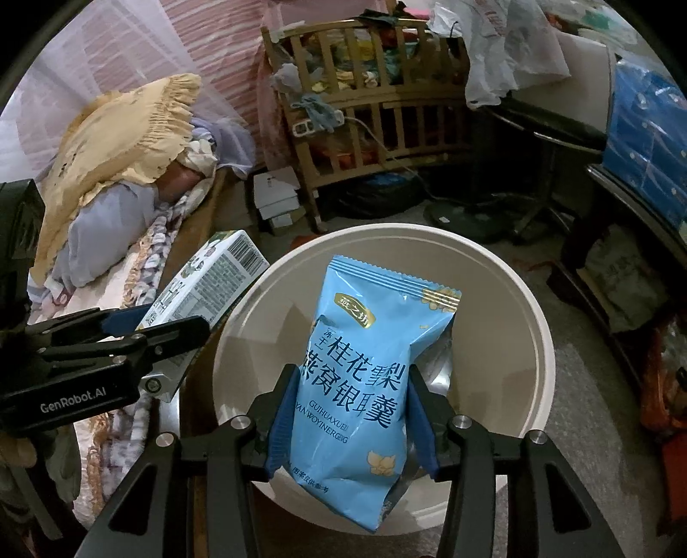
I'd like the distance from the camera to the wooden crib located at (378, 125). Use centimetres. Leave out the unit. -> 79.2
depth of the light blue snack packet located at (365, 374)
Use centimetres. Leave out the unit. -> 10.6
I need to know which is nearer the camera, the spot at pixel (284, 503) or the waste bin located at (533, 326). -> spot at pixel (284, 503)
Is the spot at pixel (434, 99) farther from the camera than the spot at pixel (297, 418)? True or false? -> true
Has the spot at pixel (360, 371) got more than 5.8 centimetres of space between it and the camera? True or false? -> true
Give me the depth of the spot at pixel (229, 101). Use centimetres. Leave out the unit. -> 102.4
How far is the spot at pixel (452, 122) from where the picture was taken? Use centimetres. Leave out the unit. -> 82.1
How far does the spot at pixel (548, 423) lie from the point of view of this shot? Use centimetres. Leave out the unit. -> 46.2
